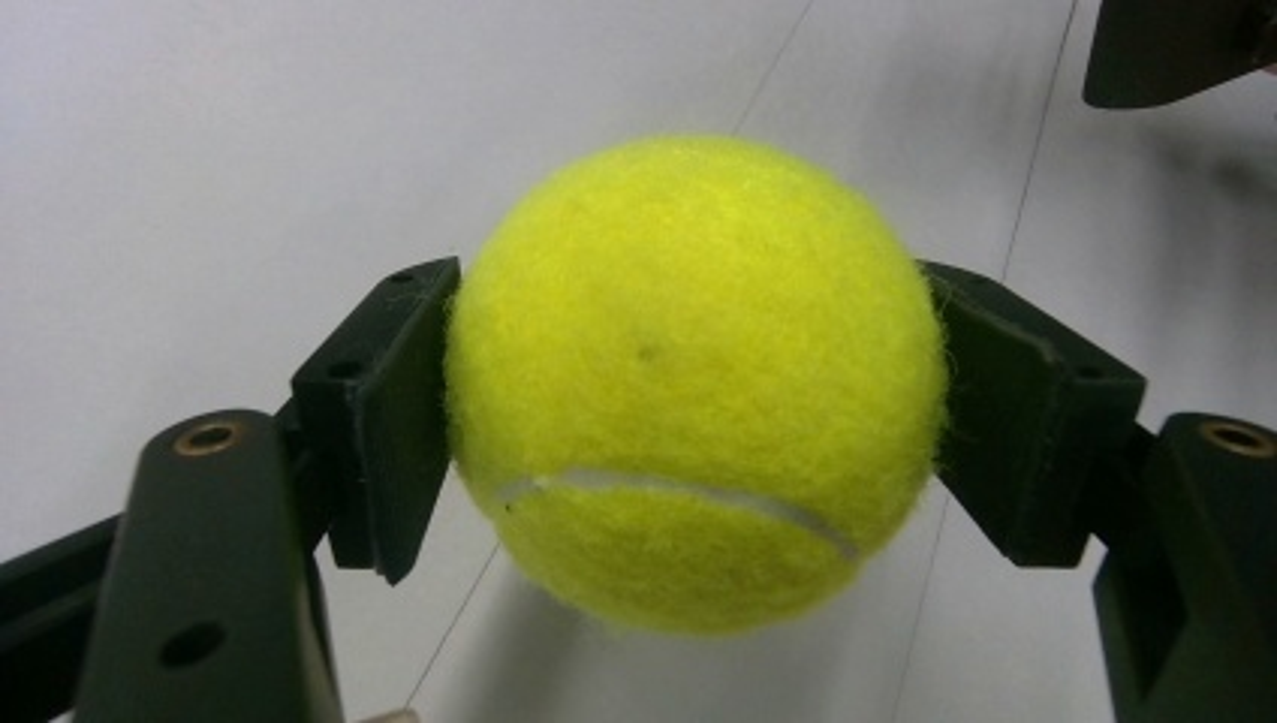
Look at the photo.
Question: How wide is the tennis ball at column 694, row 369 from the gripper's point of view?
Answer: I'd say 5.4 cm.

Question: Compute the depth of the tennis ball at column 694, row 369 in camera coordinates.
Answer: Depth: 5.8 cm.

